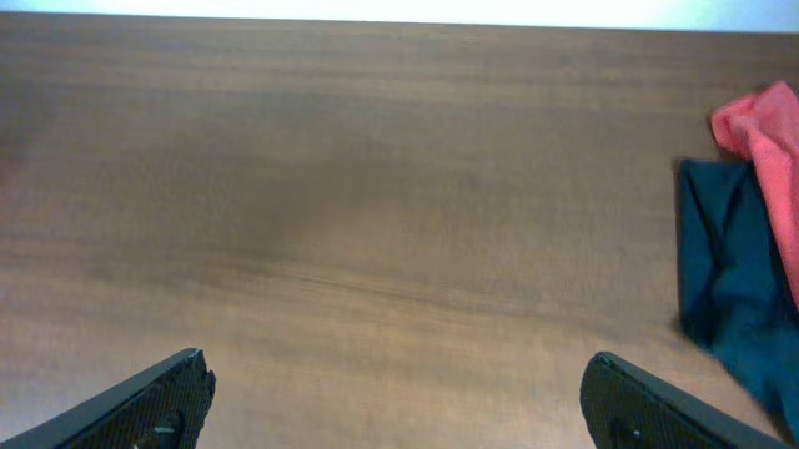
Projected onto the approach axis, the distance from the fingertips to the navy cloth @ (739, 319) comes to 8.0 in.
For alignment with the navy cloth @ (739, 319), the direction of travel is right.
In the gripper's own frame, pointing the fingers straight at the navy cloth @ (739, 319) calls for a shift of 11.3 in right and 5.6 in down.
